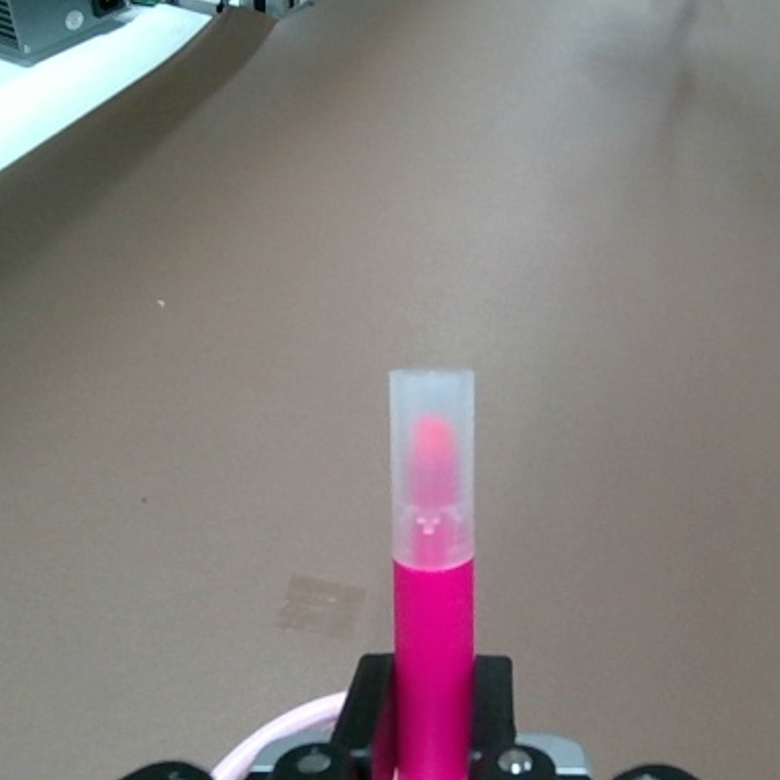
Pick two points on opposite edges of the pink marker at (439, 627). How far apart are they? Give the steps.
Actual size: about 1.5 cm
Endpoints: (394, 628), (472, 627)
Apparent size = sqrt((472 - 394)^2 + (628 - 627)^2) = 78 px
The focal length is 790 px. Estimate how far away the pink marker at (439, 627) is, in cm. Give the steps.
Distance from the camera = focal length * actual size / apparent size = 790 * 1.5 / 78 = 15.2 cm
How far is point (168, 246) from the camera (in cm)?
44.0
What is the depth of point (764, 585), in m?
0.333
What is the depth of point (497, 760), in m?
0.118
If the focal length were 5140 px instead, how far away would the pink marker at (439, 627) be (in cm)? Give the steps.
Distance from the camera = focal length * actual size / apparent size = 5140 * 1.5 / 78 = 98.8 cm
